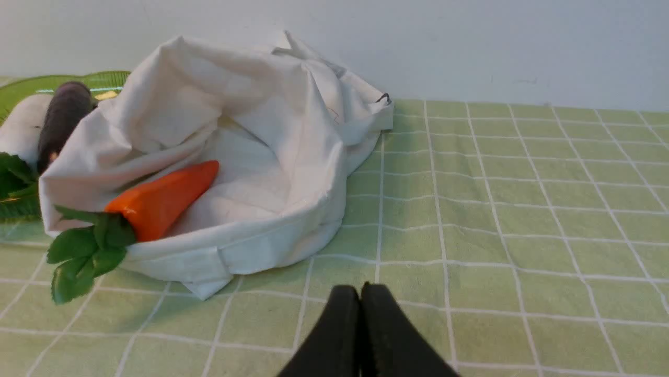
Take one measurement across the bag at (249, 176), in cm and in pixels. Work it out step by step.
Actual span ≈ 17.6 cm
Endpoints: (105, 100), (339, 224)
Span in the image = √((339 - 105)² + (224 - 100)²) = 265 px
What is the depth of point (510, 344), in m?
0.104
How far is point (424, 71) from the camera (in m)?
0.526
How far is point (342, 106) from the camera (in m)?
0.405
